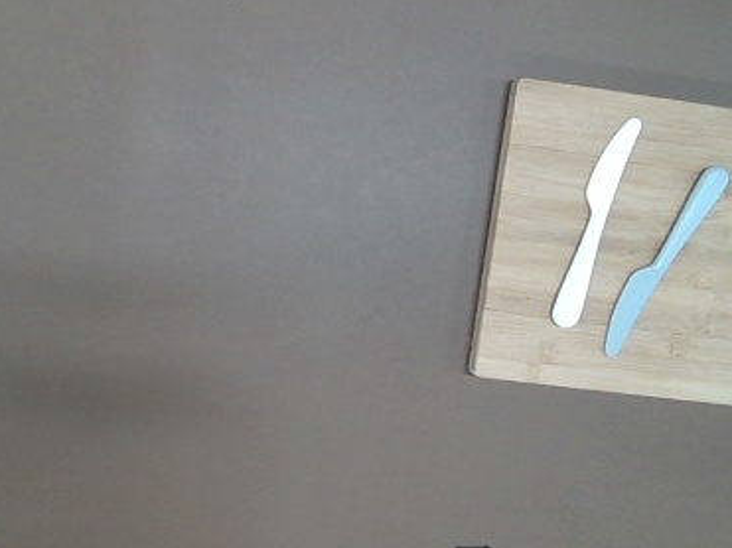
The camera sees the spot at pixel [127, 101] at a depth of 22.4 in.
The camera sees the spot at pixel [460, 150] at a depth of 24.4 in.
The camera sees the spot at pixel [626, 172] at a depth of 24.8 in.
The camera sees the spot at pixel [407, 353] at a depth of 24.6 in.
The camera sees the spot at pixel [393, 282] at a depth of 24.4 in.
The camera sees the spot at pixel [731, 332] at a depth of 26.0 in.
